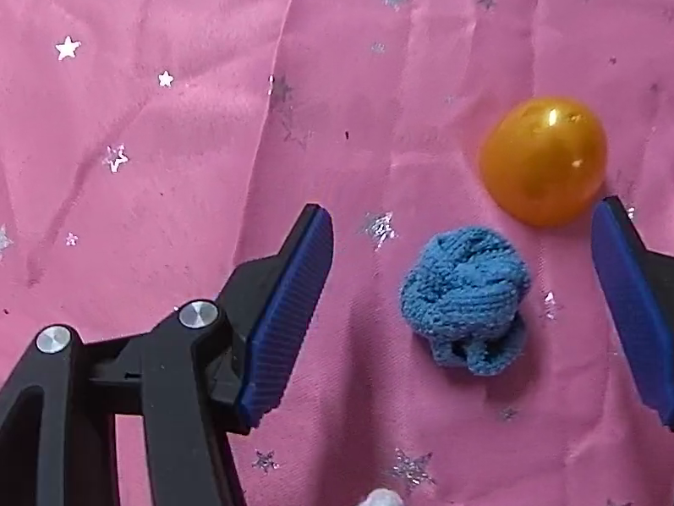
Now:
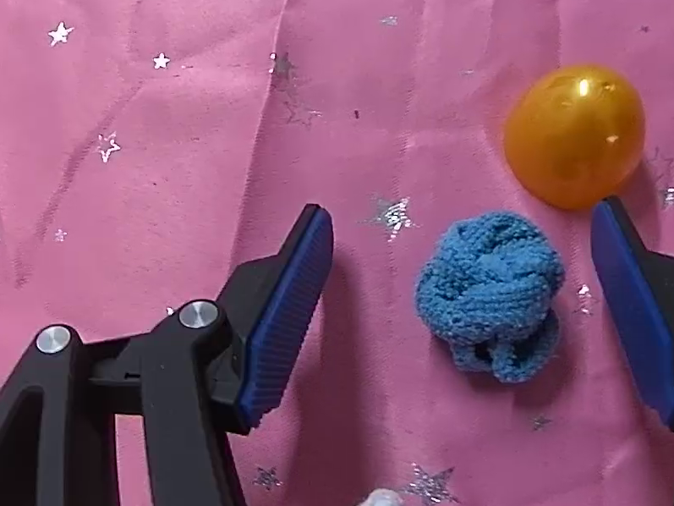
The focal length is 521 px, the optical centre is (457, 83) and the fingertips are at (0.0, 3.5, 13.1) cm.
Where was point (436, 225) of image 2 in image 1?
[418, 237]
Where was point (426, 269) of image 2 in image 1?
[410, 275]
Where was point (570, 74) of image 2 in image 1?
[541, 103]
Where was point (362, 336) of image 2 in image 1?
[350, 333]
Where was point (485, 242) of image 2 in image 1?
[462, 252]
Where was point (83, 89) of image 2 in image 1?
[91, 102]
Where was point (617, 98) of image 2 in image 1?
[582, 127]
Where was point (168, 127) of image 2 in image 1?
[176, 142]
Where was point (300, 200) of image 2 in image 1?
[299, 203]
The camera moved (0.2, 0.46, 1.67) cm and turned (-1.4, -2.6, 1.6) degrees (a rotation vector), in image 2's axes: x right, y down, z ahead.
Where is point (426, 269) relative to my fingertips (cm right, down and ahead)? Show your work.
In image 1: (410, 275)
Lens distortion: small
With the camera's turn undone = (410, 275) rotated by (1.4, 2.6, -1.6) degrees = (439, 261)
Parallax in x = 439 - 426 = 13 px
Pixels from centre = 439 - 457 = -18 px
Depth = (focal length · move right - pixels from centre · move ahead) / parallax = (521 · 0.2 - (-18) · 1.67) / 13 = (104.2 - (-30.06)) / 13 = 134.26 / 13 = 10.3 cm
Right of the camera ≈ -0.6 cm
Down from the camera ≈ 3.9 cm
Offset = (right, down, depth) - fingertips = (-0.6, 3.9, 10.3) - (0.0, 3.5, 13.1) = (-0.6, 0.4, -2.8) cm
Would the fingertips close on that exact spot? maybe
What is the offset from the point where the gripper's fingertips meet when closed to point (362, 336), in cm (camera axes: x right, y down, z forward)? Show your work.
In image 1: (350, 333)
Lens distortion: significant, but it mostly cancels in the depth
With the camera's turn undone = (350, 333) rotated by (1.4, 2.6, -1.6) degrees = (382, 318)
Parallax in x = 382 - 362 = 20 px
Pixels from centre = 382 - 457 = -75 px
Depth = (focal length · move right - pixels from centre · move ahead) / parallax = (521 · 0.2 - (-75) · 1.67) / 20 = (104.2 - (-125.25)) / 20 = 229.45 / 20 = 11.5 cm
Right of the camera ≈ -2.3 cm
Down from the camera ≈ 6.2 cm
Offset = (right, down, depth) - fingertips = (-2.3, 6.2, 11.5) - (0.0, 3.5, 13.1) = (-2.3, 2.7, -1.6) cm
Would the fingertips close on that exact spot? no
